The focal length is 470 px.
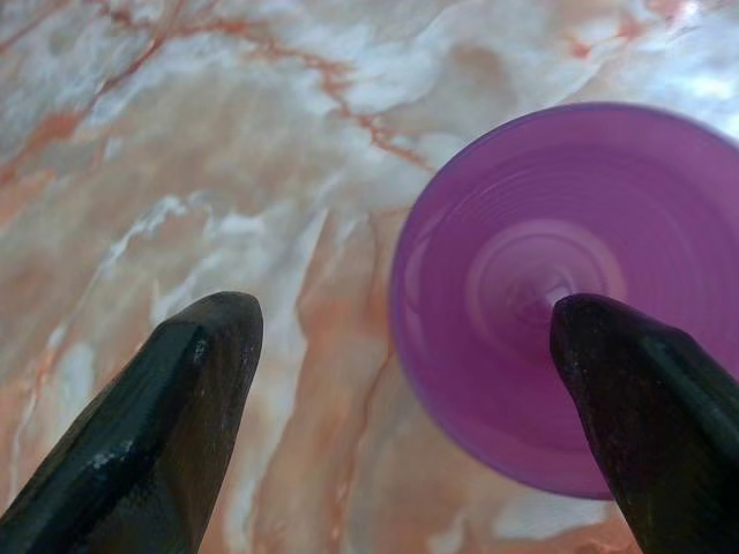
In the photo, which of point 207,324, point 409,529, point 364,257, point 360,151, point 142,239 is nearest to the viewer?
point 207,324

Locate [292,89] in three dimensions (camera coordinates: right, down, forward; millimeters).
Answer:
(-52, -116, 286)

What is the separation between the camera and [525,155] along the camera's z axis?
112 millimetres

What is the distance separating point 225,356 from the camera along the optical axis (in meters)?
0.079

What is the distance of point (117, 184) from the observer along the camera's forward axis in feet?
1.024

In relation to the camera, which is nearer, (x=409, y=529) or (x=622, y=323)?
(x=622, y=323)

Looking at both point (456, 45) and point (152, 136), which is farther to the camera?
point (152, 136)

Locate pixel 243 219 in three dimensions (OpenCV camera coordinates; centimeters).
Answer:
(-7.3, -3.1, 25.2)

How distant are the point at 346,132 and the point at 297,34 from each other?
0.358ft

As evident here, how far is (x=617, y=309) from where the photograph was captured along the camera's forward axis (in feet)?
0.282

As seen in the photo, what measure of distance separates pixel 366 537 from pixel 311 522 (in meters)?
0.022

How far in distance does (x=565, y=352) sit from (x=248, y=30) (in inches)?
13.21

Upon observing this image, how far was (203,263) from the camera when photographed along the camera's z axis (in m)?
0.249

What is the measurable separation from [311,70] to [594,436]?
0.269m

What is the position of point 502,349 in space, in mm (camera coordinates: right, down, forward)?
(28, 16, 105)

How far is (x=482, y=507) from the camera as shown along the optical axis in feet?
0.505

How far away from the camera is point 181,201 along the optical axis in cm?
27.8

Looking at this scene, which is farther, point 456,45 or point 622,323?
point 456,45

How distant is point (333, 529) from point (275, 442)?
0.135 ft

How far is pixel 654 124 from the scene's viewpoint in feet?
0.316

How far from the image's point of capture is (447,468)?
163 mm

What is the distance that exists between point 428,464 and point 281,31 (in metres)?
0.294

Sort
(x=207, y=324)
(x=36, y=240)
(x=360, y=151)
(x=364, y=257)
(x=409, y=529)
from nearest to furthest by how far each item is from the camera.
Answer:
(x=207, y=324), (x=409, y=529), (x=364, y=257), (x=360, y=151), (x=36, y=240)
